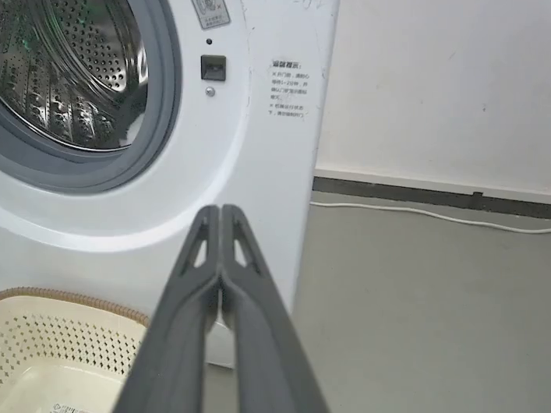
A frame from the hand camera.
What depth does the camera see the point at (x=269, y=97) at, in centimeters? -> approx. 31.8 cm
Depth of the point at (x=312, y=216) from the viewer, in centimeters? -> approx. 93.5 cm
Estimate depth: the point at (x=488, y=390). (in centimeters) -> approx. 63.7 cm
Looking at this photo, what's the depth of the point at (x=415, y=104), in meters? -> approx. 0.856 m
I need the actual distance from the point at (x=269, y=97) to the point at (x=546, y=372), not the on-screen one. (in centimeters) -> approx. 65.7 cm
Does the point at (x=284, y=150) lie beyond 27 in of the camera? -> no
